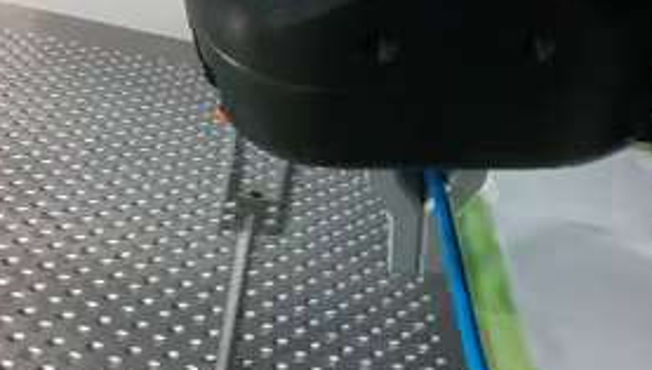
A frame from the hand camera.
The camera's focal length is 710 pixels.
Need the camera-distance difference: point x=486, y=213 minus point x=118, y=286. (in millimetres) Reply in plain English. Point x=486, y=213 is 169 mm farther back.
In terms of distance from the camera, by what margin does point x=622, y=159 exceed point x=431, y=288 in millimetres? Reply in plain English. Approximately 286 mm.
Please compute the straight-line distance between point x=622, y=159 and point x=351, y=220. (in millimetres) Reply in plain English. It comes to 393 mm.
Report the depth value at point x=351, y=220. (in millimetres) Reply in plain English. Roughly 548 mm.
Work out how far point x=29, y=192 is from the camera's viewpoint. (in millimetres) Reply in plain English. Depth: 494 mm.
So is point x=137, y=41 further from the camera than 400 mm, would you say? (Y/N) Y.
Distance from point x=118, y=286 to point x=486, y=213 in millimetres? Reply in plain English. Somewhere around 312 mm.
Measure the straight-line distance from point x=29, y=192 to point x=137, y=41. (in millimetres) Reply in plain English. Around 286 mm, point to point.
